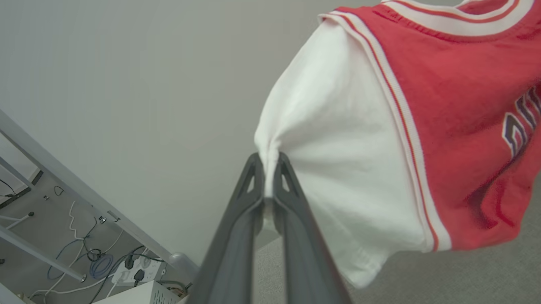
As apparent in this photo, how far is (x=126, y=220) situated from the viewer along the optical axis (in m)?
0.550

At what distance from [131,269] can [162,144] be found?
77.5 cm

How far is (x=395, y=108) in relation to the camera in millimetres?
149

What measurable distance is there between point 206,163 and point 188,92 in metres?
0.164

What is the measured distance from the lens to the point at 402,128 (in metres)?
0.149

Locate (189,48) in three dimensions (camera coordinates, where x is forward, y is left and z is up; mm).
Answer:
(415, 140, 180)

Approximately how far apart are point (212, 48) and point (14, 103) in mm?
339

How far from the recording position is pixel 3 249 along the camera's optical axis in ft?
5.211

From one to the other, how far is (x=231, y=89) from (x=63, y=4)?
0.285 m

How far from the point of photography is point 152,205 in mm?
552

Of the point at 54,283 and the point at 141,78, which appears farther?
the point at 54,283

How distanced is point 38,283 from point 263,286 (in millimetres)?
1507

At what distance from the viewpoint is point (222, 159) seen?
0.551 meters

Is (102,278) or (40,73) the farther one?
(102,278)

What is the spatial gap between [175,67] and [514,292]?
544 millimetres

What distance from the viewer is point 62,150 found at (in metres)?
0.428

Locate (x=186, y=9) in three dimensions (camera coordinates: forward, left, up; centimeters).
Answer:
(38.4, 13.6, 23.2)

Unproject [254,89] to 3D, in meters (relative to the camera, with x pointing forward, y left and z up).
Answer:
(0.493, 0.032, 0.127)

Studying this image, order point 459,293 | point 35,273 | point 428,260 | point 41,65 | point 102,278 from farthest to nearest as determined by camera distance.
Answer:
point 35,273, point 102,278, point 41,65, point 428,260, point 459,293

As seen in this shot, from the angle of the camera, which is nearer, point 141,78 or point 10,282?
point 141,78

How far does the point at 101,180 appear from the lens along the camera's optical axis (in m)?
0.483

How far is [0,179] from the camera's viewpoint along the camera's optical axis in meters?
1.880

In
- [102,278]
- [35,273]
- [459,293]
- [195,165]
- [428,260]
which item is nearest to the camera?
[459,293]
